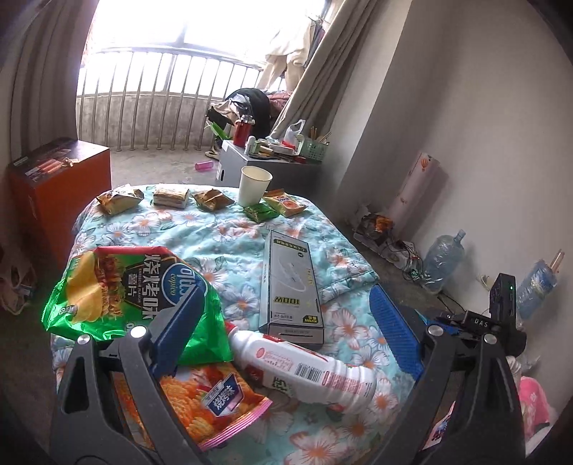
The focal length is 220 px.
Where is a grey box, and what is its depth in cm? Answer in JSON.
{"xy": [290, 286], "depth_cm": 32.4}
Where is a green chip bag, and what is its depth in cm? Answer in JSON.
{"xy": [125, 286], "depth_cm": 20.2}
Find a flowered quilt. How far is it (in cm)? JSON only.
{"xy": [229, 243], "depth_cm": 39.2}
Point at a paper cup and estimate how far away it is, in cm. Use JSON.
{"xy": [253, 186], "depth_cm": 47.6}
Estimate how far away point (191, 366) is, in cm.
17.4
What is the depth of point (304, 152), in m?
1.354
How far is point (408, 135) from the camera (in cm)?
155.2
